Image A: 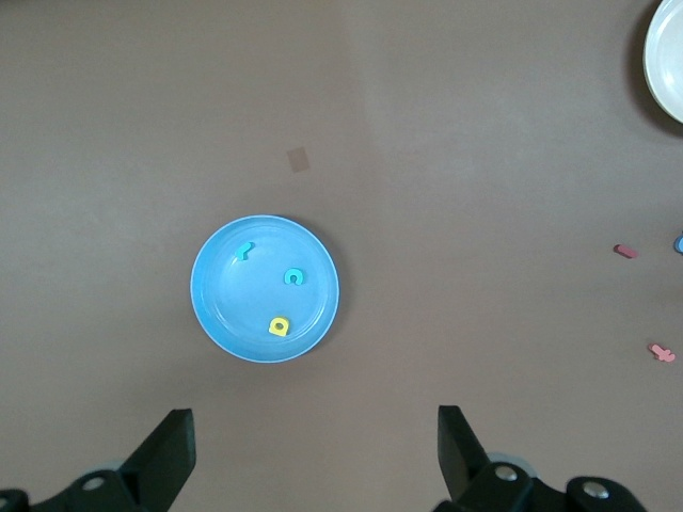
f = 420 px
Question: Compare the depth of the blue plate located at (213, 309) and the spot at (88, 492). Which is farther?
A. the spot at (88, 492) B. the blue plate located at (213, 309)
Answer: B. the blue plate located at (213, 309)

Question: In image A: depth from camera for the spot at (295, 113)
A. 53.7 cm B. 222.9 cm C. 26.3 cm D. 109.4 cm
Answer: A. 53.7 cm

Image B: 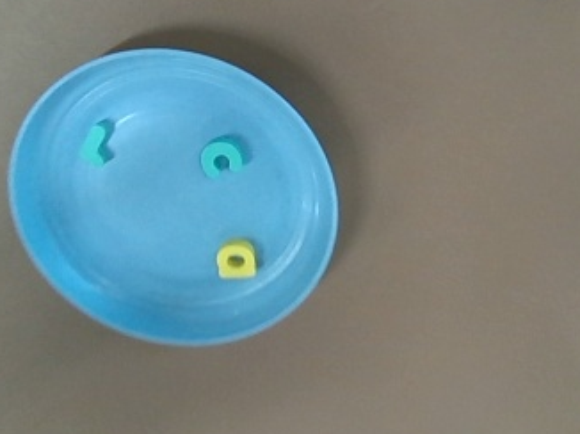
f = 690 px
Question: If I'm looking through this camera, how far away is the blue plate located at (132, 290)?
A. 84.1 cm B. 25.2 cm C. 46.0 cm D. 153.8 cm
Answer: C. 46.0 cm

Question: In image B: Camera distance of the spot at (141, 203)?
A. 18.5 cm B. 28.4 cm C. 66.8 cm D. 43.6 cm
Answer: D. 43.6 cm

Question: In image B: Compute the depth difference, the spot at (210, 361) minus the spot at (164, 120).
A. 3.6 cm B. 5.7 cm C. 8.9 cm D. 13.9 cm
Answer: C. 8.9 cm

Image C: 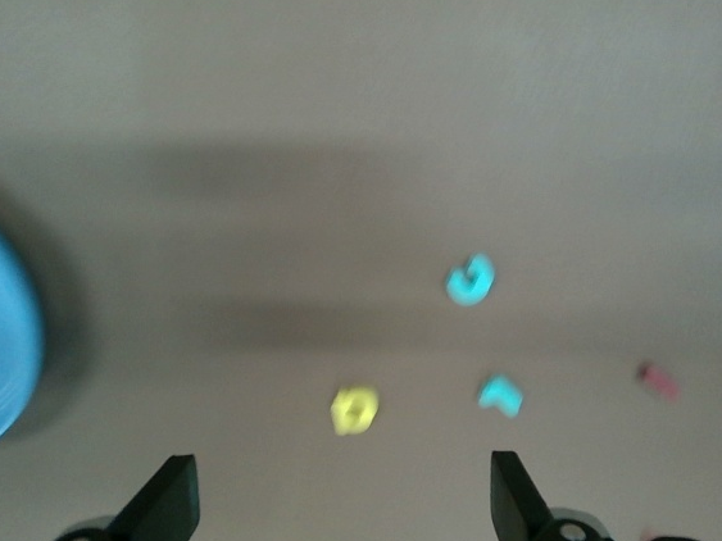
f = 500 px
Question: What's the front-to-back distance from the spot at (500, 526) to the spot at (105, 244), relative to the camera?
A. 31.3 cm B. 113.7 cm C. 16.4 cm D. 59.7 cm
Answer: C. 16.4 cm

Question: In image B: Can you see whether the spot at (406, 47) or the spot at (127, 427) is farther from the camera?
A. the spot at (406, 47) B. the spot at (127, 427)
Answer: B. the spot at (127, 427)

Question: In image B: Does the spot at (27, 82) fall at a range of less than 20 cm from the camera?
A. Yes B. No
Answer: B. No

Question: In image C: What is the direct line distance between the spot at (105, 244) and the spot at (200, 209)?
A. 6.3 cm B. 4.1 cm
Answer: A. 6.3 cm

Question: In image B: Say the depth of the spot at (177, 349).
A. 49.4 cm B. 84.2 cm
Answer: A. 49.4 cm

